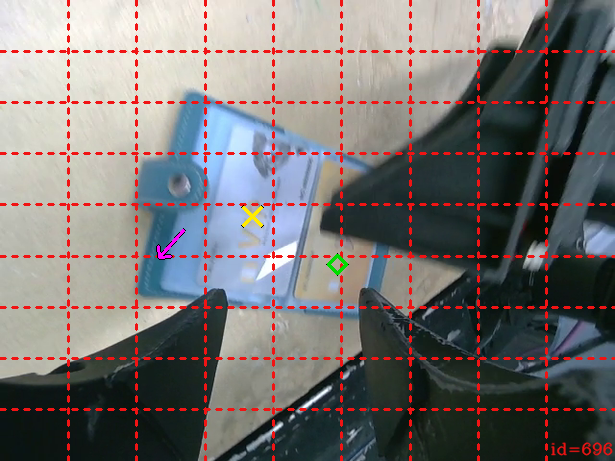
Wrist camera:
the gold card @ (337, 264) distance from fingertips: 9.7 centimetres.
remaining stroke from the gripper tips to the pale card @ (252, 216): 6.3 centimetres.
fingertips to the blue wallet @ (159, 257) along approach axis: 3.4 centimetres.
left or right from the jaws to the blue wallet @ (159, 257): Left.
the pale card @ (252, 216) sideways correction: Left: 2.4 centimetres.
